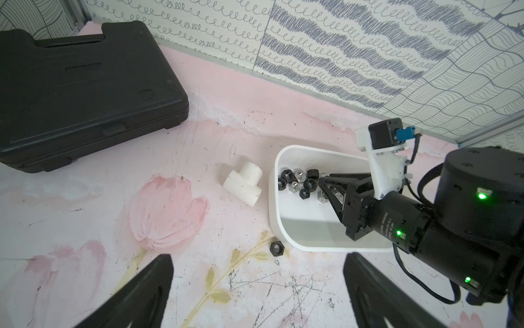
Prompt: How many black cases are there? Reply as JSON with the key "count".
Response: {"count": 1}

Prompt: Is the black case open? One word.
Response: No

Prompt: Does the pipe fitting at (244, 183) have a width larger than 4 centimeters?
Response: yes

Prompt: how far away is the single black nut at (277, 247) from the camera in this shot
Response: About 30.8 centimeters from the camera.

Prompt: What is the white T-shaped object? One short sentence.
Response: It is a plastic pipe fitting.

